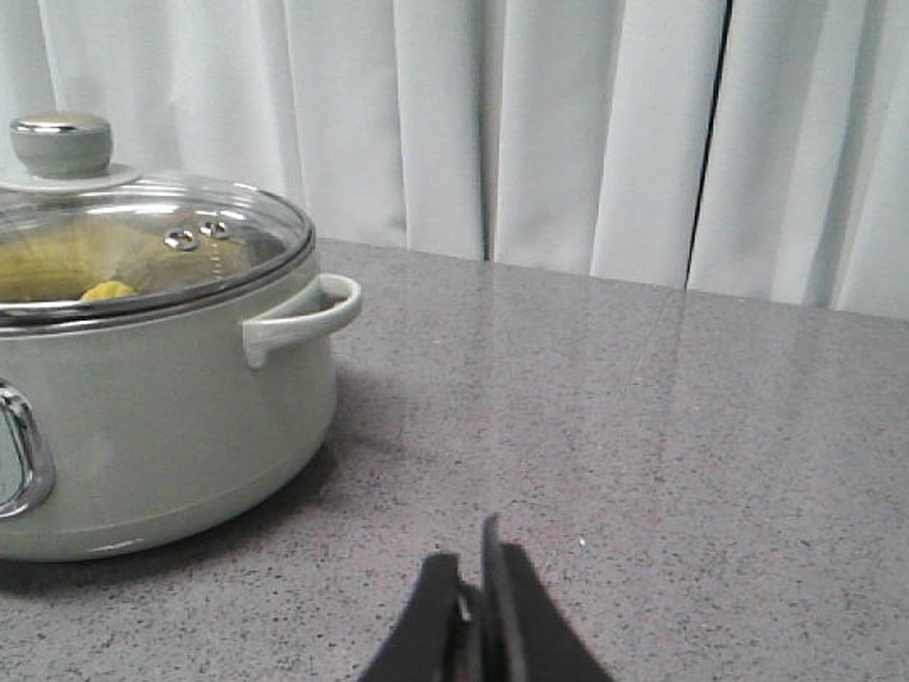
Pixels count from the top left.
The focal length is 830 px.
What is the distance between the camera and the pot? [centimetres]
=> Around 36.0 centimeters
Distance between the pot near (132, 375) and the grey knob near (64, 144) please
[centimetres]
=> Around 18.0 centimeters
Would the grey knob go between two walls 7 centimeters apart? Write 1 for yes and 0 for no.
=> 1
How far away does the grey knob sit from the point where this was shot? [centimetres]
=> Around 46.1 centimeters
